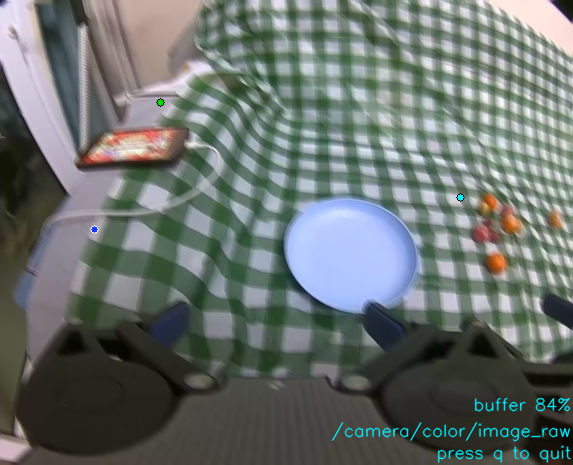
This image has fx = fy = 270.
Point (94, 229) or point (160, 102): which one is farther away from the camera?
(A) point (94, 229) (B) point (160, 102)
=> B
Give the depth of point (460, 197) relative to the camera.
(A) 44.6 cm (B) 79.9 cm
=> A
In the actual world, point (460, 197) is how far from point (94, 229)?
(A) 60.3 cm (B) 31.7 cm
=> A
